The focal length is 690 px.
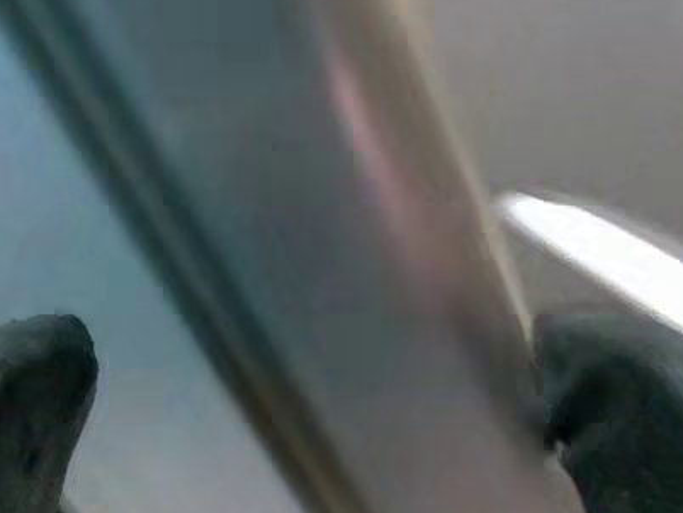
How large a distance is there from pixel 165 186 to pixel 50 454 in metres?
0.035

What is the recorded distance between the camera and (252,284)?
89mm

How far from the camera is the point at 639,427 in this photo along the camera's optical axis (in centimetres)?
7.8

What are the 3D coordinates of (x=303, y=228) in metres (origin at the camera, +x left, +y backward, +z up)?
(0.005, -0.089, 0.004)

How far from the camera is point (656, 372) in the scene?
73mm

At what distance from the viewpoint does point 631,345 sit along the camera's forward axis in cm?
7.7

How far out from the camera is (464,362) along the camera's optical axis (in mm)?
94

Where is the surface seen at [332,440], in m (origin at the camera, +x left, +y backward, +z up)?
(0.002, -0.094, -0.025)

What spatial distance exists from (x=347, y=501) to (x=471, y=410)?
22 mm

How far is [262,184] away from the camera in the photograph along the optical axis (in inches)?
3.41

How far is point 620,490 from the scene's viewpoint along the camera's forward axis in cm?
8.1

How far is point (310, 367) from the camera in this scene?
9.2 cm

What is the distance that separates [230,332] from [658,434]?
0.051 meters

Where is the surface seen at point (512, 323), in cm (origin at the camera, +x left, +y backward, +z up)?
(-2.3, -9.8, -0.9)

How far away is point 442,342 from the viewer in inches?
3.68

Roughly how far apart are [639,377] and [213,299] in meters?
0.051
